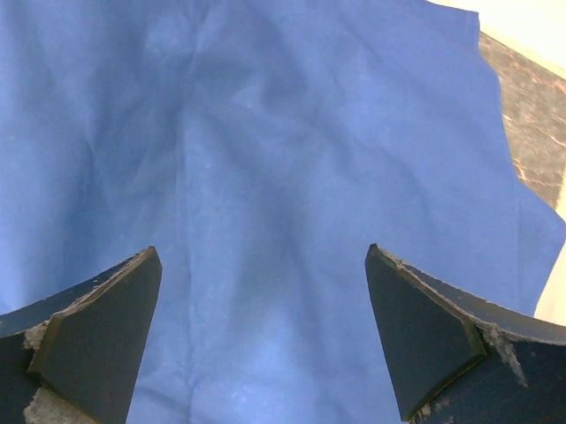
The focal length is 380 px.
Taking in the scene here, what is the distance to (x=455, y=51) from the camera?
36.0 centimetres

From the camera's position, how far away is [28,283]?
9.85 inches

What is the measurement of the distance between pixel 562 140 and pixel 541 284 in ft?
0.47

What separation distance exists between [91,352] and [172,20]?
278 millimetres

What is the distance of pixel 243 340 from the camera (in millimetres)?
283

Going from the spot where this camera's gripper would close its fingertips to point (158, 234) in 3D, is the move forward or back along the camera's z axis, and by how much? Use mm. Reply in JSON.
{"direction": "forward", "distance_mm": 126}

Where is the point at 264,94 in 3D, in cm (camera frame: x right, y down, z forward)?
(-1.5, -9.4, 30.8)

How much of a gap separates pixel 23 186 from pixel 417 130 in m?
0.32

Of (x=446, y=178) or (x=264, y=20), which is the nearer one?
(x=264, y=20)

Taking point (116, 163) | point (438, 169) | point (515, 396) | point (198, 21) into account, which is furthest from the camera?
point (438, 169)

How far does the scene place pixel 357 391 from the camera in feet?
0.99

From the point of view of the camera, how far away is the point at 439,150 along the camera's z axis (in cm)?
34.4

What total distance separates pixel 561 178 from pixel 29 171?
46.0 centimetres

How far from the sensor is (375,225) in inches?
12.60

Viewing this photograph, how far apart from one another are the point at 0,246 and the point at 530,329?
295mm

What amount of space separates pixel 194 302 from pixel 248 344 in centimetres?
5.2

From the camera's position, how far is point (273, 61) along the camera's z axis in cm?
31.2

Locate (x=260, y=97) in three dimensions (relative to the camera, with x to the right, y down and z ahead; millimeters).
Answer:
(-18, -92, 306)

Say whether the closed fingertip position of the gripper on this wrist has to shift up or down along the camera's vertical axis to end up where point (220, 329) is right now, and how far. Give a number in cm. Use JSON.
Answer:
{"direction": "down", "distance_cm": 6.9}

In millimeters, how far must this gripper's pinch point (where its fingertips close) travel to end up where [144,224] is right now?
155

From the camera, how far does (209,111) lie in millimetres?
294

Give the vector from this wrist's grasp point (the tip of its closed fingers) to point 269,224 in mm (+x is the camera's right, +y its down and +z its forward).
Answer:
(-3, -7, 148)

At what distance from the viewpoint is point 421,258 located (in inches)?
12.91

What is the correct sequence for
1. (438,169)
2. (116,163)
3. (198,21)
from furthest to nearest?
(438,169)
(198,21)
(116,163)

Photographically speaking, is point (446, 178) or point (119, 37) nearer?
point (119, 37)

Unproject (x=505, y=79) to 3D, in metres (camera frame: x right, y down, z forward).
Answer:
(0.212, -0.126, 0.372)

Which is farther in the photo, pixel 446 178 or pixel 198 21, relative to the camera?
pixel 446 178
